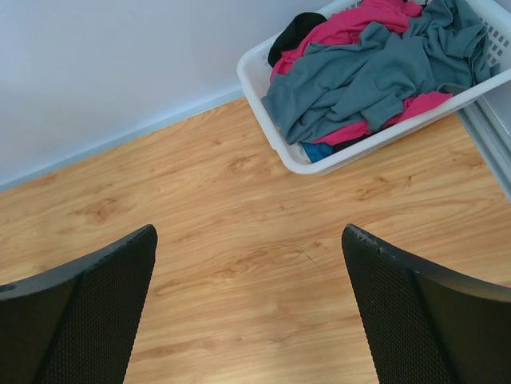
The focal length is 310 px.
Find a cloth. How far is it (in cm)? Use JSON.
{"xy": [304, 23], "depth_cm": 49.3}
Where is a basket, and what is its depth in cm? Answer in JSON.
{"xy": [254, 70], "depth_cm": 52.8}
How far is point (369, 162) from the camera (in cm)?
49.3
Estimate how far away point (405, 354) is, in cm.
9.0
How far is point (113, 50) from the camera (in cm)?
52.1
